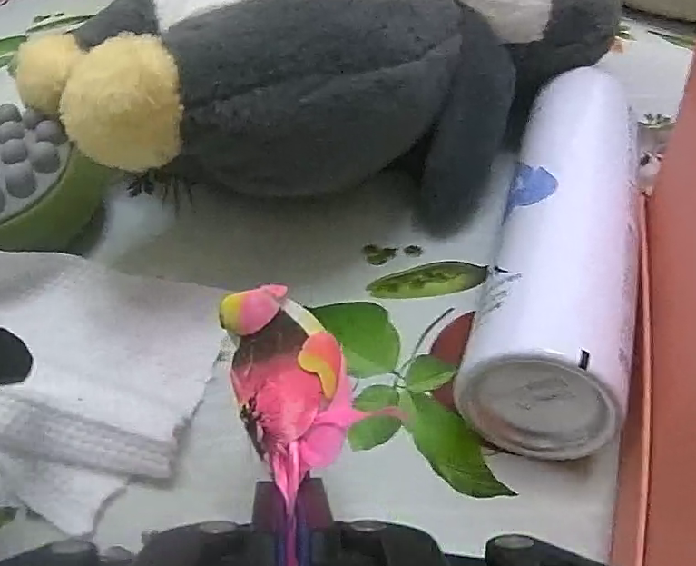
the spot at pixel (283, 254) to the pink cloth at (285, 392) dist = 153 mm
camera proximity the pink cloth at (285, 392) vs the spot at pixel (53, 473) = The pink cloth at (285, 392)
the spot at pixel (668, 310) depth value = 222 mm
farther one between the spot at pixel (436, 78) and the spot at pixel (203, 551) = The spot at pixel (436, 78)
